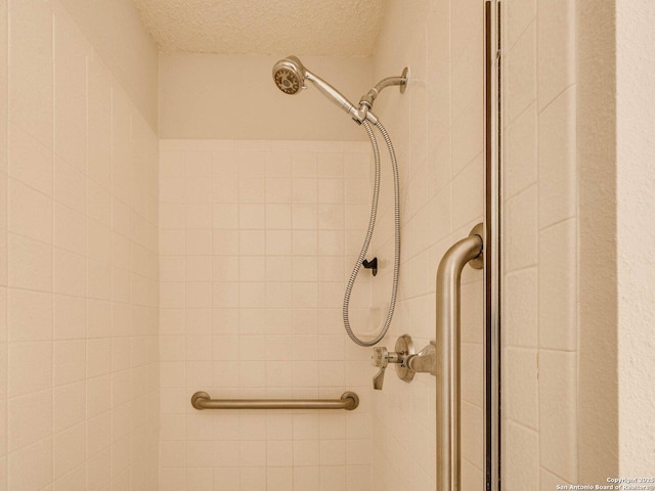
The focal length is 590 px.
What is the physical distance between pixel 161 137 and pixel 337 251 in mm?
809

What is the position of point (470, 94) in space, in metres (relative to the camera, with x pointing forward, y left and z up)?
(0.98, -0.24, 0.25)

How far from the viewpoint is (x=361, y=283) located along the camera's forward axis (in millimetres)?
2268

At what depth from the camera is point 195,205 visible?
225 cm

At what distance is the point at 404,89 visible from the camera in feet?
5.05

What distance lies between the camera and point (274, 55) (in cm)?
230

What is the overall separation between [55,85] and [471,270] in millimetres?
993

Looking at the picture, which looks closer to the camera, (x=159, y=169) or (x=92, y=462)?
(x=92, y=462)

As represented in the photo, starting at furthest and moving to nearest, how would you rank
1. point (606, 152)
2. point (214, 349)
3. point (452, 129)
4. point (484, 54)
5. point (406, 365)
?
point (214, 349) → point (406, 365) → point (452, 129) → point (484, 54) → point (606, 152)

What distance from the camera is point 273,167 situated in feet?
7.45

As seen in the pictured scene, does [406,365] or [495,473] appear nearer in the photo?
[495,473]

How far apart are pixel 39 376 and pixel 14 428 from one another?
124 mm

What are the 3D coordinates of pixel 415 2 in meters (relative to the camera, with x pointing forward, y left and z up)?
(1.45, -0.22, 0.60)

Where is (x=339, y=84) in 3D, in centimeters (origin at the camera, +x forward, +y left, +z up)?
(232, -5, 64)

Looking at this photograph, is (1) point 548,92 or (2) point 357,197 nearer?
(1) point 548,92

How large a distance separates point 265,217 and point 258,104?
1.45ft

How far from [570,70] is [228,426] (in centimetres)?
191

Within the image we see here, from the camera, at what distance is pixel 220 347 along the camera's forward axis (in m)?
2.22

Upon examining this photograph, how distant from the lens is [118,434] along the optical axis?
1712 mm

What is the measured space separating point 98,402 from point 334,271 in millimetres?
1003

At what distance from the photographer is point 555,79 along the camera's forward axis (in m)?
0.64

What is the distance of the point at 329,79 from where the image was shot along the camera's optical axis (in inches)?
91.1

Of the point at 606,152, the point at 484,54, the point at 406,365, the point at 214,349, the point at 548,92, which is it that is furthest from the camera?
the point at 214,349
